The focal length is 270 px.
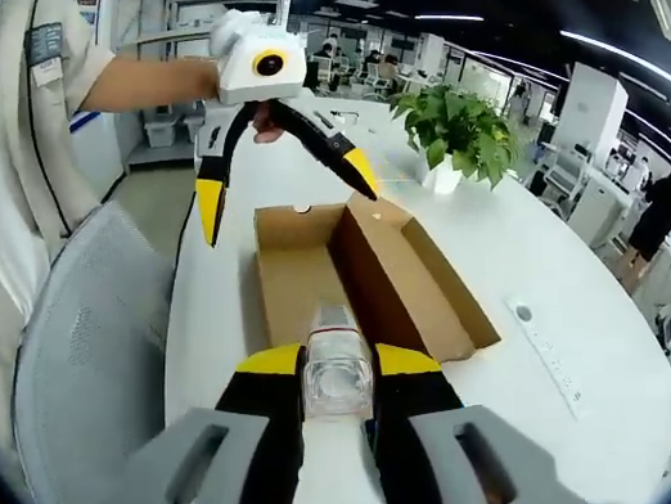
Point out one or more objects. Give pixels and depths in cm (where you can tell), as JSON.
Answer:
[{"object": "potted green plant", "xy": [451, 136], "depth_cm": 57.5}, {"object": "brown cardboard shoe box", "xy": [364, 265], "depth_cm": 39.1}, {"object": "grey mesh chair", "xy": [94, 361]}]

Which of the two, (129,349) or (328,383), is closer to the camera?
(328,383)

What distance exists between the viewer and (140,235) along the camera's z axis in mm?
330

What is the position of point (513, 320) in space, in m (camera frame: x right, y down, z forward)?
(0.323, 0.134, 0.408)

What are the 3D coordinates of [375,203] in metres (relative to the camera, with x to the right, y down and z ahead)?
(0.072, -0.086, 0.474)

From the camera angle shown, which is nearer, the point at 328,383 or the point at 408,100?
the point at 328,383

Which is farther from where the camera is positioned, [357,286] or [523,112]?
[523,112]

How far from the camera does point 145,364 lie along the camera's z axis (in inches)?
11.15

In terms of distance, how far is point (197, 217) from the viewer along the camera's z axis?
0.51m

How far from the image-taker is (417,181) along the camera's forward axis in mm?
760

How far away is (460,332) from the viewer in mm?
371

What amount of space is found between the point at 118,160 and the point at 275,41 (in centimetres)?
259.0

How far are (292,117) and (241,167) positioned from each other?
0.52 meters

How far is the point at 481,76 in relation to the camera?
4.38 m

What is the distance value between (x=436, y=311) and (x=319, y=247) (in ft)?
0.76

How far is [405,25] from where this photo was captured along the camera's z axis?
4543mm

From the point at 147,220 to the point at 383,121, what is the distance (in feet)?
5.51

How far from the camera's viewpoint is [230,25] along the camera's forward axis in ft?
0.50
